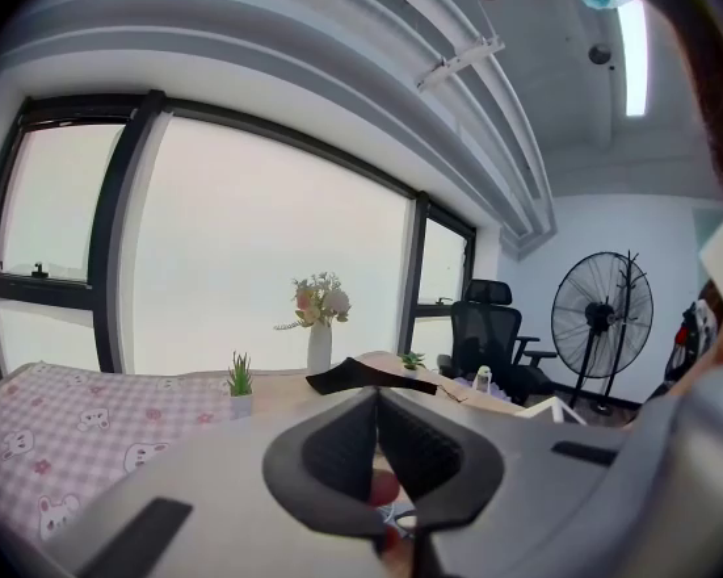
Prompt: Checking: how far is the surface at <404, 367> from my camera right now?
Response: About 66 centimetres.

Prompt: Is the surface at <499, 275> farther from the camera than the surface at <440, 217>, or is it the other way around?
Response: The surface at <499, 275>.

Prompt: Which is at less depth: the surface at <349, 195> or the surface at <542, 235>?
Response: The surface at <349, 195>.

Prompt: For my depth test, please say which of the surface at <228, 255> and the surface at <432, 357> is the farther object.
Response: The surface at <432, 357>.

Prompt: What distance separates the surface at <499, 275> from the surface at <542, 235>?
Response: About 116 centimetres.

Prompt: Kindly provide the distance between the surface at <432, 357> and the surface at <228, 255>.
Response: About 171 centimetres.

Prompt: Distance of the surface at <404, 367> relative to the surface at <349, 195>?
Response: About 100 centimetres.

